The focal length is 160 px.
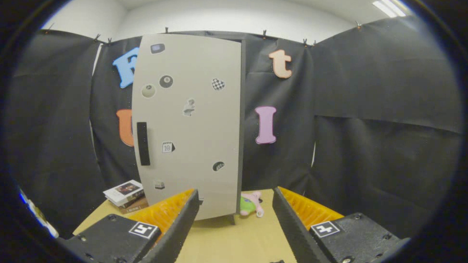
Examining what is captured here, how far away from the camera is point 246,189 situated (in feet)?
3.90

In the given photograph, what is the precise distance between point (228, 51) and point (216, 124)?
1.040 ft

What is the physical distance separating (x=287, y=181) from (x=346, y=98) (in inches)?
34.81

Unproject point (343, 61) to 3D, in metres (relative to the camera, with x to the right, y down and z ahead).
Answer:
(0.803, -0.582, 0.794)

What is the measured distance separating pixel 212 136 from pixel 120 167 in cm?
98.7

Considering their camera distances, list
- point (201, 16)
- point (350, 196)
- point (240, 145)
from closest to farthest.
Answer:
point (240, 145) < point (350, 196) < point (201, 16)

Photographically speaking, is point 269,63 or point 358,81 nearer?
point 358,81

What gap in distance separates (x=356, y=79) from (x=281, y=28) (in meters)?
0.89

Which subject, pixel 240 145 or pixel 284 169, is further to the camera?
pixel 284 169

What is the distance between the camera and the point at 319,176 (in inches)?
43.28

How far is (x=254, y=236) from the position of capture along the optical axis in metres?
0.58

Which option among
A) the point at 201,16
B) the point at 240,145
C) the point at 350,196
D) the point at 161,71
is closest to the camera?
the point at 161,71

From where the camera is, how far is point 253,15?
107.0cm

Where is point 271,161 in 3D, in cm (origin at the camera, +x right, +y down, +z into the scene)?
(29.6, 26.5, 118.1)

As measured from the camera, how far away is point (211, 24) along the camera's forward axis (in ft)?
3.45

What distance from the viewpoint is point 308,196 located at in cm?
117.3

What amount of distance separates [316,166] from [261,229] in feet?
2.57

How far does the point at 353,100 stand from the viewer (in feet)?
2.58

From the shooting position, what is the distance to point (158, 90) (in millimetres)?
434

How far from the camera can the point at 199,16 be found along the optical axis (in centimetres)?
103.0

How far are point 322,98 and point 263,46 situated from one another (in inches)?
27.26

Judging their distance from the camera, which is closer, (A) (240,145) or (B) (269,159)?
(A) (240,145)

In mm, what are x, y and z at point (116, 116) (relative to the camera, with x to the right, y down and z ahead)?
(-930, -133, 964)
